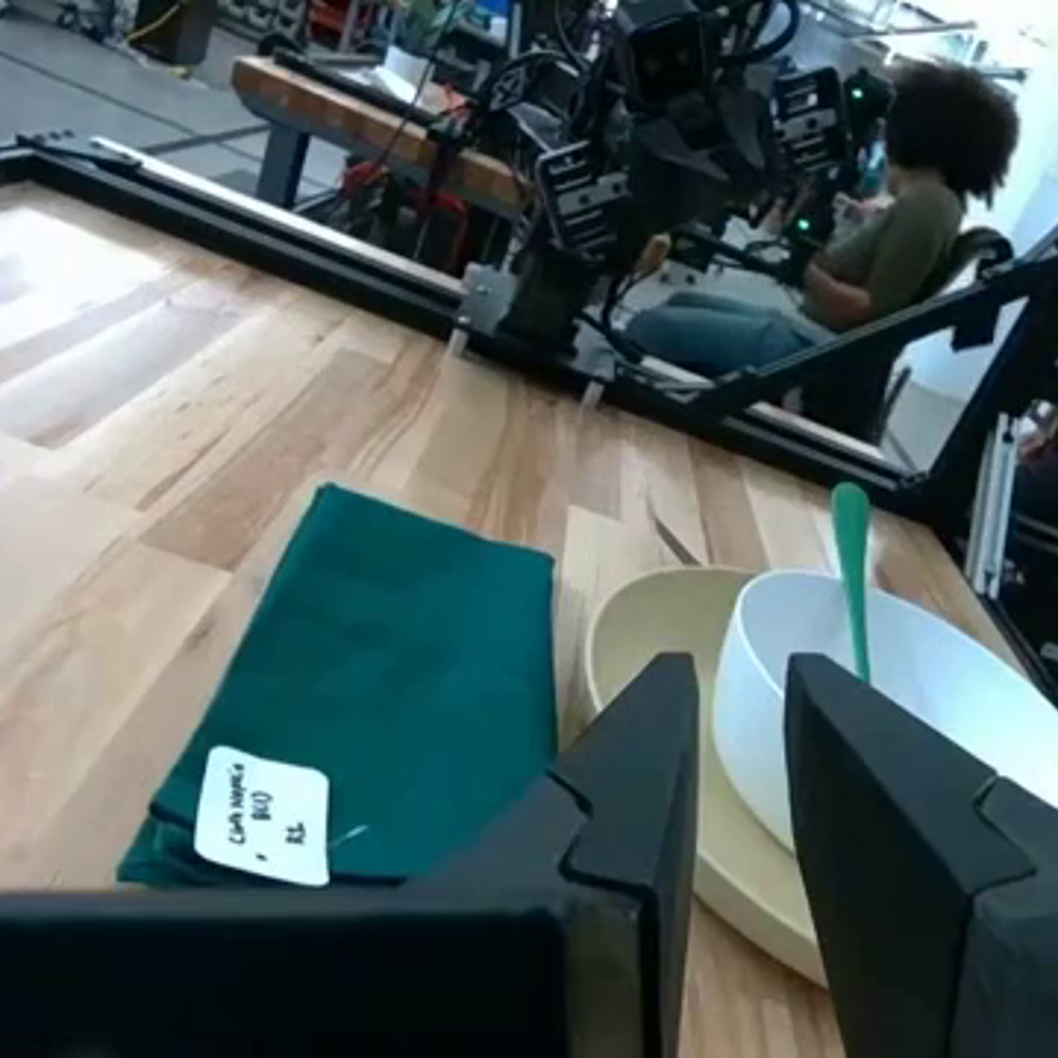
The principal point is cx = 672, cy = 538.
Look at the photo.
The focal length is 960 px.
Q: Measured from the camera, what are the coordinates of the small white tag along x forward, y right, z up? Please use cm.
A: (26.9, -11.6, -7.3)
